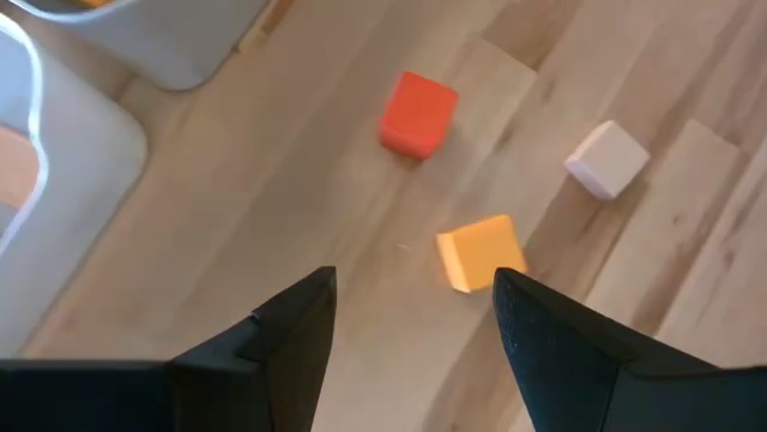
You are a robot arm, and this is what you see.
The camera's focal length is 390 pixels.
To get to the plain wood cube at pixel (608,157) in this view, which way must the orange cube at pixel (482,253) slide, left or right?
Right.

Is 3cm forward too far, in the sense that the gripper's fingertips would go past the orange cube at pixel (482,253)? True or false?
False.

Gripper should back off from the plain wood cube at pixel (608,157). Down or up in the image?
Down.

